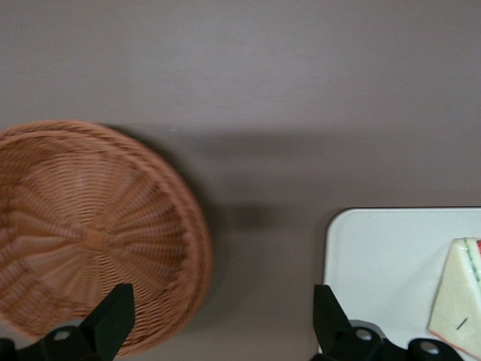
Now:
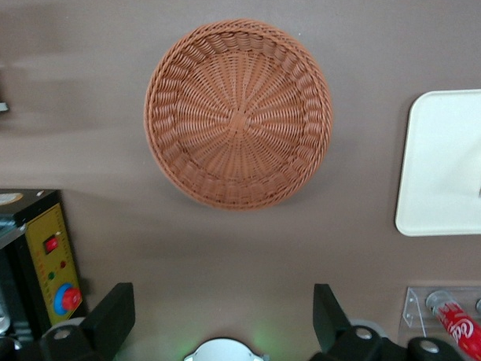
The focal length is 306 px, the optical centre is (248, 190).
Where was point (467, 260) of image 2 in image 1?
out of view
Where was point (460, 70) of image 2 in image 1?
[391, 182]
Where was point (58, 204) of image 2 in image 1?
out of view
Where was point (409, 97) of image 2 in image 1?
[326, 214]
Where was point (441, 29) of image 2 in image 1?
[362, 131]
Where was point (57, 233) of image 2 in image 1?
out of view
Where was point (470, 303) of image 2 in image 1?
out of view
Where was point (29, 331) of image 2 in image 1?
out of view
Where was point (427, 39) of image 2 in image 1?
[346, 143]
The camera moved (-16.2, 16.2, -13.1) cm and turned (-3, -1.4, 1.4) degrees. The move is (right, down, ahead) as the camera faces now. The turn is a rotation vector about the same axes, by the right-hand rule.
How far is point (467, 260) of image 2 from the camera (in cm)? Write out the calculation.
In image 1: out of view, so can't triangulate
Depth by eye ≈ 61.2 cm
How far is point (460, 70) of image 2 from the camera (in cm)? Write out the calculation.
In image 1: (391, 182)
Lens distortion: small
Without the rotation = (391, 182) rotated by (3, 1.4, -1.4) degrees = (400, 162)
Parallax in y = 162 − 70 = 92 px
Pixels from centre = 162 − 190 = -28 px
Depth = (focal length × move down − pixels from centre × move ahead) ÷ parallax = (306 × 16.2 − (-28) × (-13.1)) ÷ 92 = (4957.2 − 366.8) ÷ 92 = 4590.4 ÷ 92 = 49.9 cm
